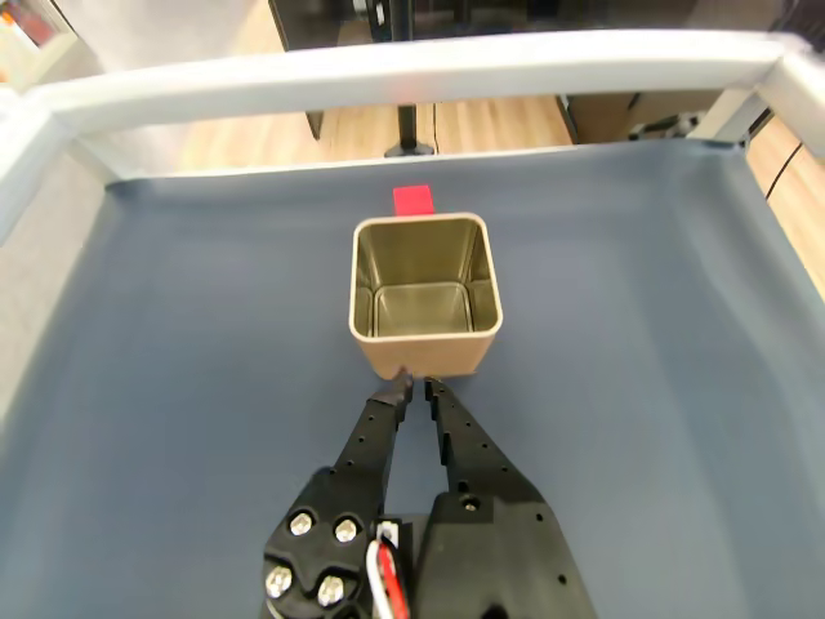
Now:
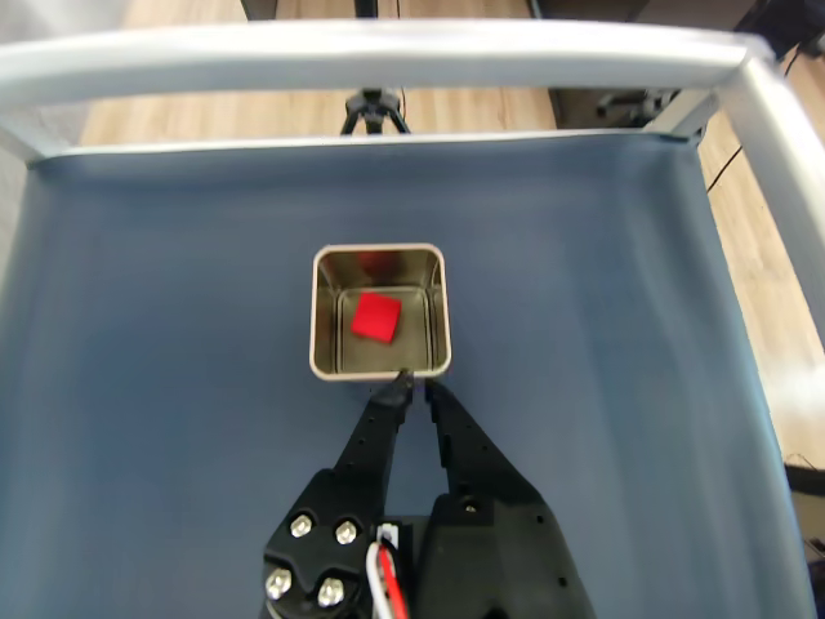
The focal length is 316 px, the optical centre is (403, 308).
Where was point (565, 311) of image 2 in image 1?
[625, 311]
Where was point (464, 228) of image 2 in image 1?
[507, 232]
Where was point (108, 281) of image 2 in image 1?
[164, 284]
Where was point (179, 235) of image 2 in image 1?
[233, 243]
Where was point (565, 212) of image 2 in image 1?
[612, 214]
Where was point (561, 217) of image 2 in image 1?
[608, 219]
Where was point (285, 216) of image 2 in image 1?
[331, 225]
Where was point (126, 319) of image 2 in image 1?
[177, 318]
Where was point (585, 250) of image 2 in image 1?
[640, 250]
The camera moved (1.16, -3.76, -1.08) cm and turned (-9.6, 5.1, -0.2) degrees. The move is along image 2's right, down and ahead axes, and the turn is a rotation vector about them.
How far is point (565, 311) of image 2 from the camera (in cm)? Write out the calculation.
Match in image 1: (625, 311)
Lens distortion: small
With the camera's turn undone = (625, 311) rotated by (9.6, -5.1, 0.2) degrees = (588, 260)
Shift in y = 260 - 311 = -51 px
Pixels from centre = 260 - 308 = -48 px
Depth = (focal length · move down - pixels from centre · move ahead) / shift = (316 · (-3.76) - (-48) · (-1.08)) / (-51) = (-1188.16 - 51.84) / (-51) = -1240 / (-51) = 24.3 cm
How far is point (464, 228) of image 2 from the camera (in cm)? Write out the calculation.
Match in image 1: (507, 232)
Lens distortion: small
With the camera's turn undone = (507, 232) rotated by (9.6, -5.1, 0.2) degrees = (482, 176)
Shift in y = 176 - 228 = -52 px
Pixels from centre = 176 - 308 = -132 px
Depth = (focal length · move down - pixels from centre · move ahead) / shift = (316 · (-3.76) - (-132) · (-1.08)) / (-52) = (-1188.16 - 142.56) / (-52) = -1330.72 / (-52) = 25.6 cm
